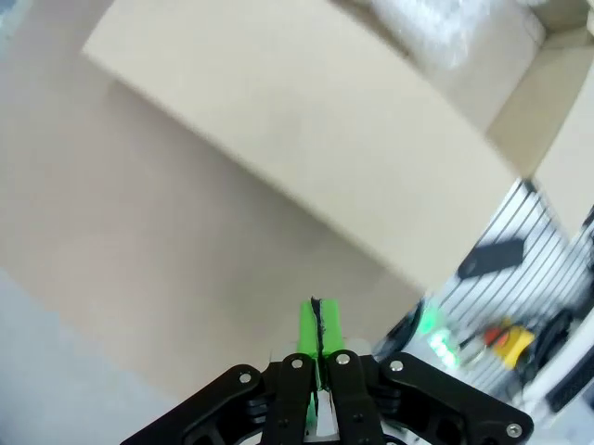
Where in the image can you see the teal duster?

Teal duster not found.

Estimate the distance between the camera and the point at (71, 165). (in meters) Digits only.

0.301

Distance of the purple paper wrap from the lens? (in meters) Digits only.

No purple paper wrap visible.

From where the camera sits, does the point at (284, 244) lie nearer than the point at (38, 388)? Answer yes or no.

Yes.

